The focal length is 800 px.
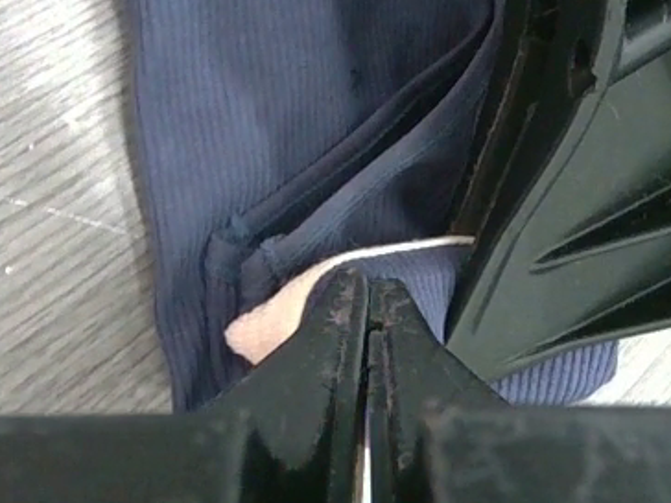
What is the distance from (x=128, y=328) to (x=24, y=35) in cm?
6.6

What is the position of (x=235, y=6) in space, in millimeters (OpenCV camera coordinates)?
(-22, -54, 174)

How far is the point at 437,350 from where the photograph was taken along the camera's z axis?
4.05 inches

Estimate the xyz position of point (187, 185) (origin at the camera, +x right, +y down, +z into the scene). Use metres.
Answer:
(-0.032, -0.015, 0.174)

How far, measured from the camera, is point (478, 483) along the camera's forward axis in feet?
0.108

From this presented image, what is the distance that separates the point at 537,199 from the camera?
14.3cm

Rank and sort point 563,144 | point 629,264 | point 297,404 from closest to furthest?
point 297,404 < point 563,144 < point 629,264

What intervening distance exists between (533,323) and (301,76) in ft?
0.248

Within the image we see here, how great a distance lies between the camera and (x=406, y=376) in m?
0.093

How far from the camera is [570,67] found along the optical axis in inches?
5.08

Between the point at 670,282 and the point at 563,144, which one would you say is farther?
the point at 670,282

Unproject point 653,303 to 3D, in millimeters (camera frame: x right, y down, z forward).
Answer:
(66, 11, 161)

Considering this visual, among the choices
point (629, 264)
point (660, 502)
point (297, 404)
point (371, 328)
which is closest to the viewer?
point (660, 502)

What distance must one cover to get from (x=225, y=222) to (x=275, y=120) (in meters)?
0.025

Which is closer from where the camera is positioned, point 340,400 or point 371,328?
point 340,400

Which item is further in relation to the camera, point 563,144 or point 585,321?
point 585,321

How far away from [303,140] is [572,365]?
0.080 m

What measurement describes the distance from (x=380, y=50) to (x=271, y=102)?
30 millimetres

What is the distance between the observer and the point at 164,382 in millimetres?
182

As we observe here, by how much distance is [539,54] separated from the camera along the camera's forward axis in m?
0.150

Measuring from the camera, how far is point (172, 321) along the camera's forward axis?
0.582 ft

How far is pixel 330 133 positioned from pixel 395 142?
0.015 meters

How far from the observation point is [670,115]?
13.6 cm
